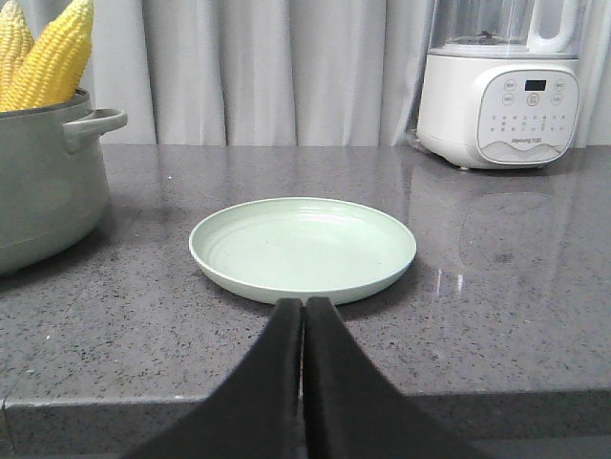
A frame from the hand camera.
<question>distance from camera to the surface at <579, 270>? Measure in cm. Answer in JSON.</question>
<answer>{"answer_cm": 43.7}</answer>
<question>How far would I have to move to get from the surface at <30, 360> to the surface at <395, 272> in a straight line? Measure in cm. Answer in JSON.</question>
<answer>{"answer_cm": 25.6}</answer>
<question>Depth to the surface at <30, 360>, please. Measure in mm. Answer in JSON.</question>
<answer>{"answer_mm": 305}</answer>
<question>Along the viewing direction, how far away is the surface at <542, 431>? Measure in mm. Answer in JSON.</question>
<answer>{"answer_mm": 305}</answer>
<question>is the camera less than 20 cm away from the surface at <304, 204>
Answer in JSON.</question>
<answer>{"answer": false}</answer>
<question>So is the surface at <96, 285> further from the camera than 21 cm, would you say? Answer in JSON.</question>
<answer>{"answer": true}</answer>
